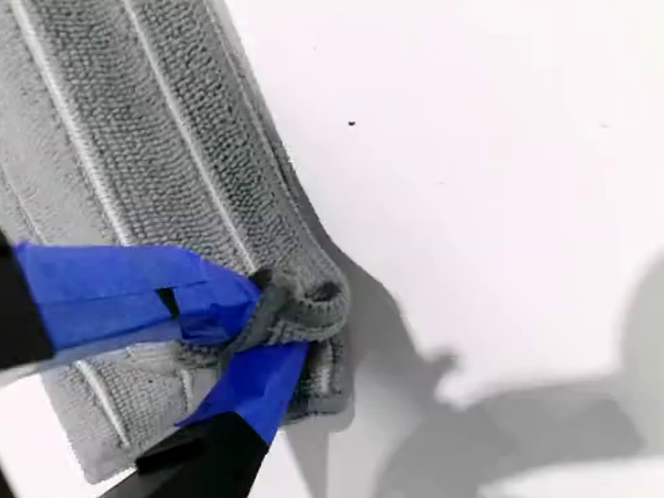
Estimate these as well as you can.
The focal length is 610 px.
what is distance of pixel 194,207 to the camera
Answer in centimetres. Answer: It's roughly 16.0 centimetres from the lens.
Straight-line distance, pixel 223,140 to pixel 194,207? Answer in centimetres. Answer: They're about 1.9 centimetres apart.
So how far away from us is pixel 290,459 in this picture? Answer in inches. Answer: 6.8 inches.
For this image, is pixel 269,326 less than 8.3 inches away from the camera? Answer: Yes.
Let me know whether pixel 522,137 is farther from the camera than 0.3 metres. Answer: No.
